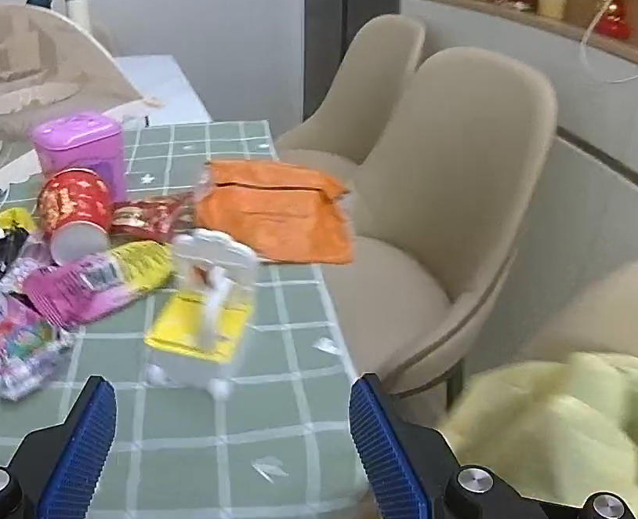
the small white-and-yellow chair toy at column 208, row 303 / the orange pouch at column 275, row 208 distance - 17.3 cm
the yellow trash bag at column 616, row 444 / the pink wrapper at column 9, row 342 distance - 38.2 cm
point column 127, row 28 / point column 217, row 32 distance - 40.2 cm
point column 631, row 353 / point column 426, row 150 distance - 71.7 cm
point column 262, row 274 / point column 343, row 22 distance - 159.3 cm
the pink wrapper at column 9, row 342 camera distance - 28.8 cm
